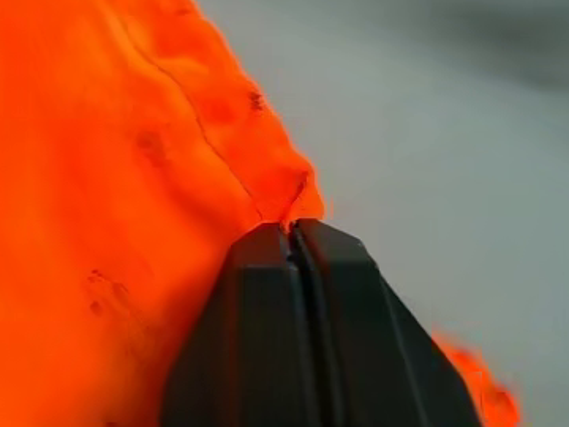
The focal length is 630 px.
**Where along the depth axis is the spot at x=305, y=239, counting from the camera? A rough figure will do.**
0.09 metres

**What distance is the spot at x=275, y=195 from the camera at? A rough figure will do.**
0.11 metres

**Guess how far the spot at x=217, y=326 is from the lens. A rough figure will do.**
0.07 metres

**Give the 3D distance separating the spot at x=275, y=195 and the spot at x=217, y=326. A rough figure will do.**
0.04 metres

